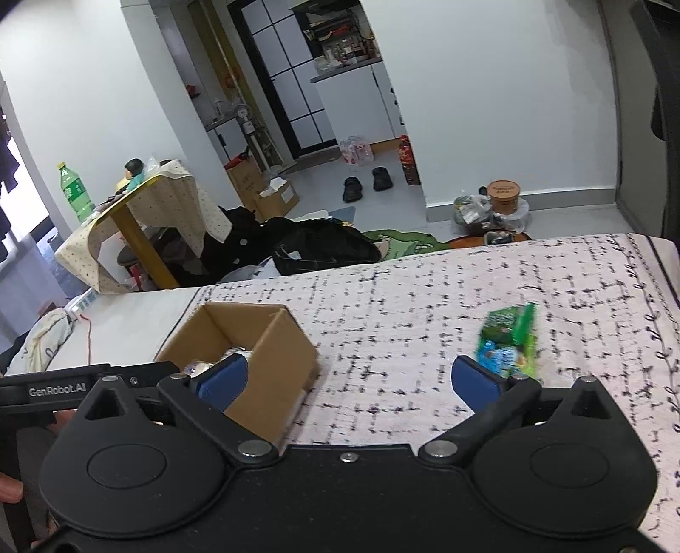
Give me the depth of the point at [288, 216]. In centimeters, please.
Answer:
201.3 centimeters
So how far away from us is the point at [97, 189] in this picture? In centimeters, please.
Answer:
127.6 centimeters
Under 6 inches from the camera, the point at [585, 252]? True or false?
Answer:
false
